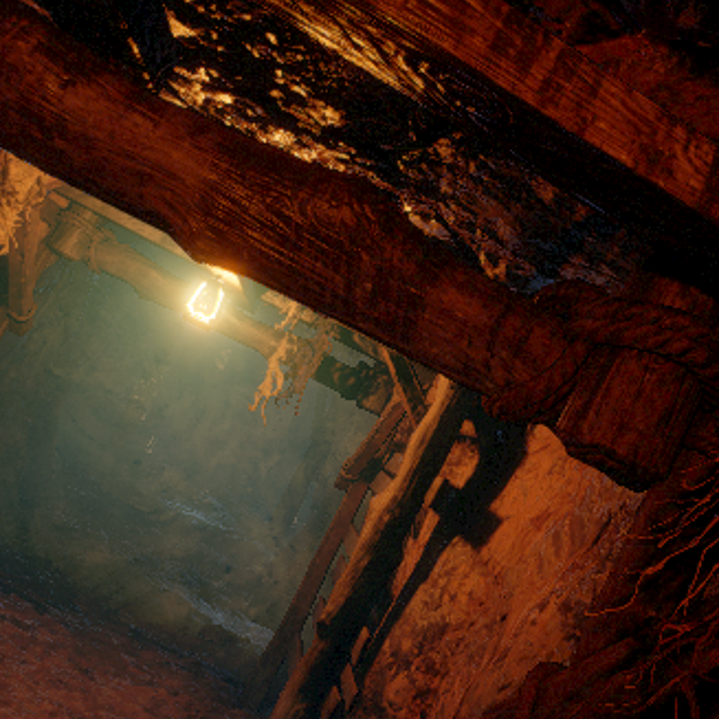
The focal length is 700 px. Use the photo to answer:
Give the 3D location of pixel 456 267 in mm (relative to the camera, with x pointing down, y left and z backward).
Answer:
(-263, -288, -2044)

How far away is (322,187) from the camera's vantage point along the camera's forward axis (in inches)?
76.8

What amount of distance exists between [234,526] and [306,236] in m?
15.9

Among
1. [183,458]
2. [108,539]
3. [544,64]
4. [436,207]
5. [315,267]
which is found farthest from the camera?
[183,458]

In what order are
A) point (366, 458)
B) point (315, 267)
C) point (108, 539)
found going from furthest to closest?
point (108, 539), point (366, 458), point (315, 267)

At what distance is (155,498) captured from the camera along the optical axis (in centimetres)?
1561

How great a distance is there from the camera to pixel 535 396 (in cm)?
201

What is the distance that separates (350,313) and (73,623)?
7620 millimetres

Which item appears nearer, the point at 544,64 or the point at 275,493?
the point at 544,64

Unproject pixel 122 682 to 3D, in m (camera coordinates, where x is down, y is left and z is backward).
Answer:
(3.27, 2.36, -7.21)

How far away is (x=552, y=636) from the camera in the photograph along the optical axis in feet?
10.9

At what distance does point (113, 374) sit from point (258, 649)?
8.12 m

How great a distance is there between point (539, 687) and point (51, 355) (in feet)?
35.5

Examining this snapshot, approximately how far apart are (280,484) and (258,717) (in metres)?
14.5

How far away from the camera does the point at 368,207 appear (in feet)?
6.36

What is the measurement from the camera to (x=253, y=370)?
72.2ft

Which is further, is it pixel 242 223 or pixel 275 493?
pixel 275 493

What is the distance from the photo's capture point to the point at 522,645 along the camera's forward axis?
3.56 metres

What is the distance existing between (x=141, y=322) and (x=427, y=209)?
13.1 meters

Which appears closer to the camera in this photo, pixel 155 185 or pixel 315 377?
pixel 155 185

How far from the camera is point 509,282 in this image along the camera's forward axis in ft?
12.3

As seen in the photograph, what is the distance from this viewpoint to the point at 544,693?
5.79 ft

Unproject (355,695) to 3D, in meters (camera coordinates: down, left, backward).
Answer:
(2.31, 0.02, -4.69)
